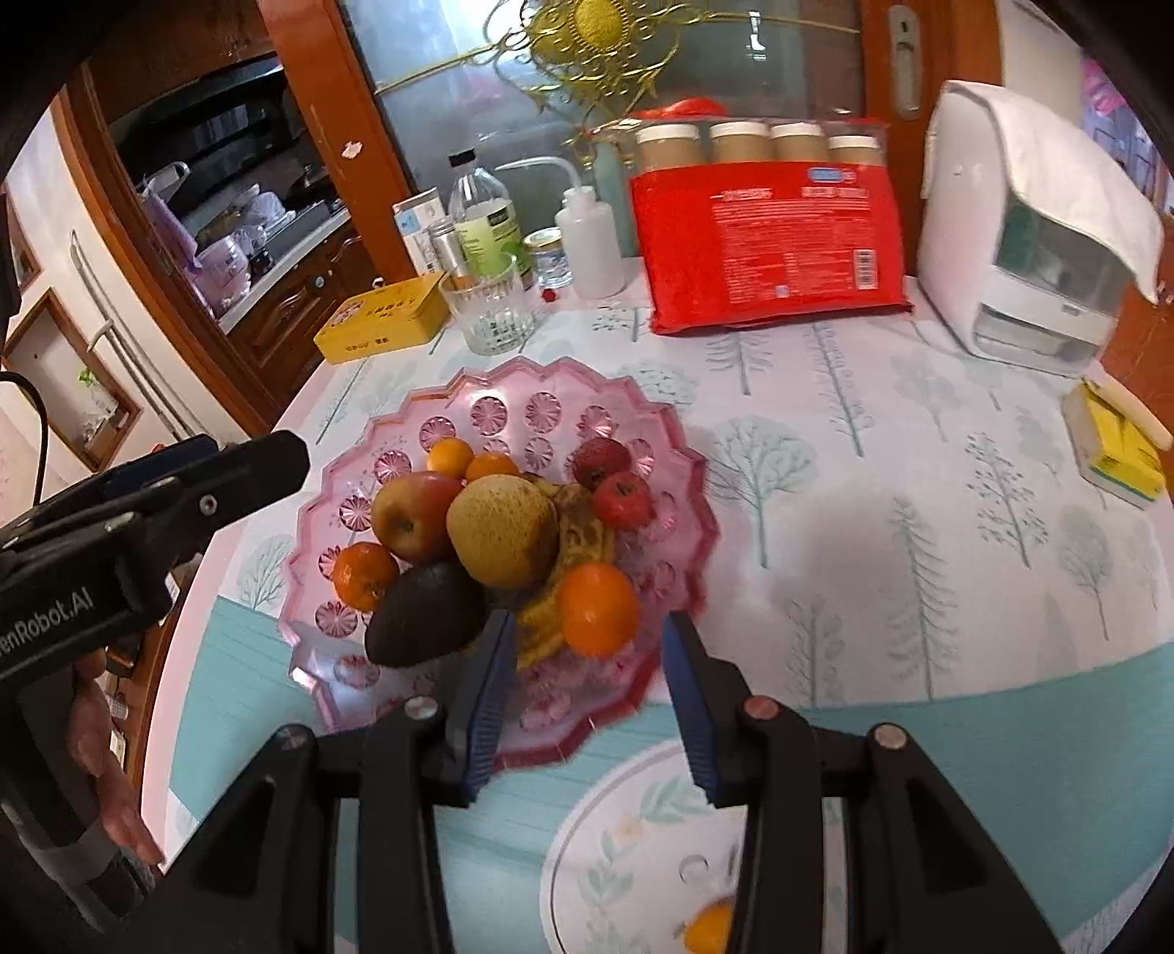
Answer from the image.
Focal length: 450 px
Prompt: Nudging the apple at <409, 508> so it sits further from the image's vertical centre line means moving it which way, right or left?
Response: left

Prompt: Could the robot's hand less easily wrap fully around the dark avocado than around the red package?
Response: no

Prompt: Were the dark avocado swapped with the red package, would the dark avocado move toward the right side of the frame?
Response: yes

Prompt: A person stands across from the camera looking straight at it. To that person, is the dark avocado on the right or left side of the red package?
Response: right

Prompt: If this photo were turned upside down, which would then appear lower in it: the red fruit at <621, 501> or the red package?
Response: the red package

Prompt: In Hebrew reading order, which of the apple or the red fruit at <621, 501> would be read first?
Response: the red fruit

